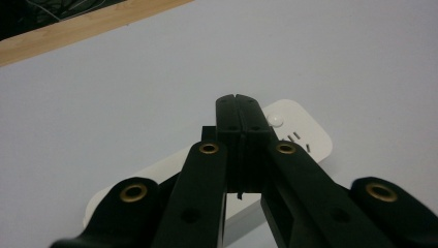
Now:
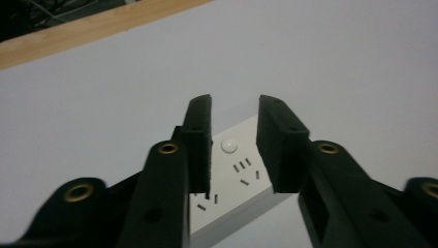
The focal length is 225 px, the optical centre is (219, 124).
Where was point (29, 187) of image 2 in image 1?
[23, 186]
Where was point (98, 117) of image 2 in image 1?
[97, 113]
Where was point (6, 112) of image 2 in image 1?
[3, 109]
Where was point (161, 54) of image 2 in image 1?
[163, 47]
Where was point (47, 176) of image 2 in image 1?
[42, 174]
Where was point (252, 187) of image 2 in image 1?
hidden
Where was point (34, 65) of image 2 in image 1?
[33, 61]
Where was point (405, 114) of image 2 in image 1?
[426, 105]
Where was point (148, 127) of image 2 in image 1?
[148, 123]
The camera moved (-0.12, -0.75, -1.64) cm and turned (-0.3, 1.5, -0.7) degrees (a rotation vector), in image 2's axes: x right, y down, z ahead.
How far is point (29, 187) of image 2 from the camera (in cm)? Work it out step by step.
Match in image 1: (23, 186)
Lens distortion: small
Without the rotation = (23, 186) rotated by (0.3, -1.5, 0.7) degrees = (12, 184)
Shift in x = 12 - 29 = -17 px
Pixels from centre = 12 - 219 = -207 px
Depth = (focal length * move right - pixels from centre * move ahead) / shift = (225 * (-0.12) - (-207) * (-1.64)) / (-17) = (-27 - 339.48) / (-17) = -366.48 / (-17) = 21.6 cm
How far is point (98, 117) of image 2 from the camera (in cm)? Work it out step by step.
Match in image 1: (97, 113)
Lens distortion: small
Without the rotation = (97, 113) rotated by (0.3, -1.5, 0.7) degrees = (89, 110)
Shift in x = 89 - 98 = -9 px, too small to triangulate
Depth ~ 27.0 cm
